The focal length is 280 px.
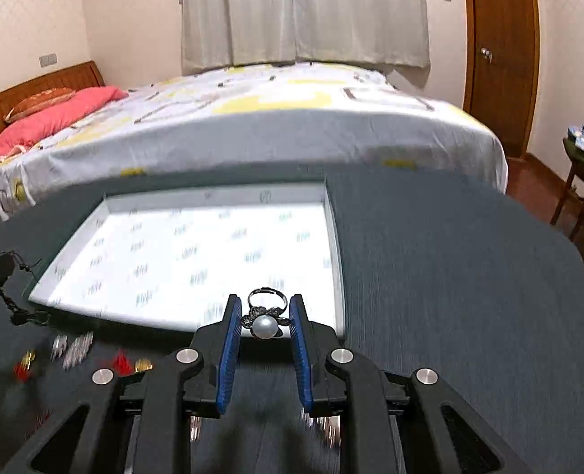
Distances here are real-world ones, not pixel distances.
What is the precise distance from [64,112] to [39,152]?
1.846 ft

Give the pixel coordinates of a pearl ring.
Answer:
(265, 325)

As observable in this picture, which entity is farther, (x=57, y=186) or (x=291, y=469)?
(x=57, y=186)

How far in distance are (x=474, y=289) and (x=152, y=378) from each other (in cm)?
28.1

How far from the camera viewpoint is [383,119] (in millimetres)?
467

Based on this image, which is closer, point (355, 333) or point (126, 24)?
point (355, 333)

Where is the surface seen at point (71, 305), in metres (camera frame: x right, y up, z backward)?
(-0.236, -0.076, -0.225)

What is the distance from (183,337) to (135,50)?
225.8 cm

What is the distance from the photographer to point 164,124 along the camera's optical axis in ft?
1.704

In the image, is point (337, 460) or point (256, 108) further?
point (256, 108)

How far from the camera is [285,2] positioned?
1.258m

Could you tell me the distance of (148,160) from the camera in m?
0.534

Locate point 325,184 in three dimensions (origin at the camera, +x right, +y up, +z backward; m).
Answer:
(0.040, 0.063, -0.330)

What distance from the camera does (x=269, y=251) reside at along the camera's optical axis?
28.6 cm

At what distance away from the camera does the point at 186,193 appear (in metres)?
0.346

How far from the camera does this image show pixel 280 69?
4.345ft

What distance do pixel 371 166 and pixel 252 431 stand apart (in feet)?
1.491

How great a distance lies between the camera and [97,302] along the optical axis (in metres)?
0.231
